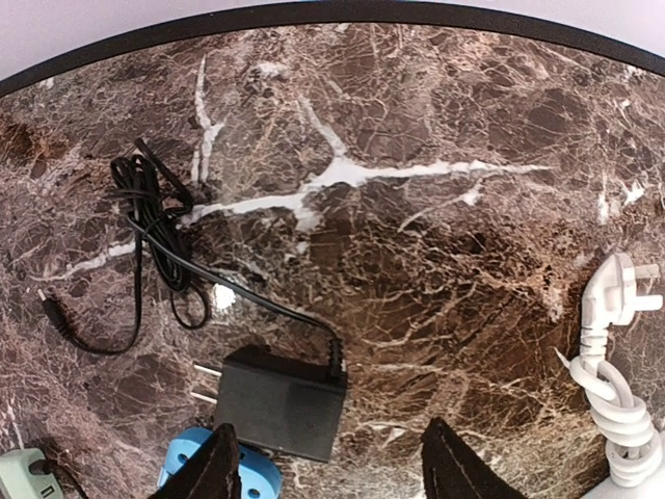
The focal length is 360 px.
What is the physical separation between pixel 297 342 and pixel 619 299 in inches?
5.75

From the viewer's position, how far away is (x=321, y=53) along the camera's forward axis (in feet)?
0.53

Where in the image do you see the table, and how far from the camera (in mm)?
(436, 208), 151 mm

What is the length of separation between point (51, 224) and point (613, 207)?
0.31 meters

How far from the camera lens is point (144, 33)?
0.17 metres

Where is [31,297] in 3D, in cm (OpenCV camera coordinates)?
(-17.8, 2.9, 16.6)

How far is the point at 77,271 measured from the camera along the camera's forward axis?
16.3cm

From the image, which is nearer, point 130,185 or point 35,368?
point 130,185

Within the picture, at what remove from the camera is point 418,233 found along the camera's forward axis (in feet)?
0.49

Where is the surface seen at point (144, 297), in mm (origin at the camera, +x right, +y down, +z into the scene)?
(-87, 23, 158)

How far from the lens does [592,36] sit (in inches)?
5.92

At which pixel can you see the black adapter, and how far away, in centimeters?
(282, 399), 12.4 centimeters

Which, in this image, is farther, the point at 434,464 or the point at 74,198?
the point at 74,198

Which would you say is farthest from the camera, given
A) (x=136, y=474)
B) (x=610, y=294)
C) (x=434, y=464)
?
(x=136, y=474)

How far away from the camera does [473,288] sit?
147 mm

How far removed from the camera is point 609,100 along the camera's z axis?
0.480 ft

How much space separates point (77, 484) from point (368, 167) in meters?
0.25

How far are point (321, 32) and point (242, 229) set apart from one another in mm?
109

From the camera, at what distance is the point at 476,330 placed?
14.5 cm
